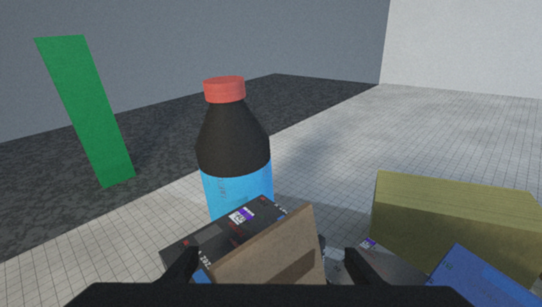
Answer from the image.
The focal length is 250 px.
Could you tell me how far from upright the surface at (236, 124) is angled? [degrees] ~29°
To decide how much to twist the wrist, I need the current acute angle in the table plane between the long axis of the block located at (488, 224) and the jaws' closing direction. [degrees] ~23°
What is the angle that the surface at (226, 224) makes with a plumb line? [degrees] ~90°
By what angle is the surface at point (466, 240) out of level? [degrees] ~90°
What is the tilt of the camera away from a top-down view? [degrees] ~62°
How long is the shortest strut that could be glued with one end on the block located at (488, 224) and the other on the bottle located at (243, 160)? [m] ~0.085 m
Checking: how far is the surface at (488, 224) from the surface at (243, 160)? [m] ~0.176 m
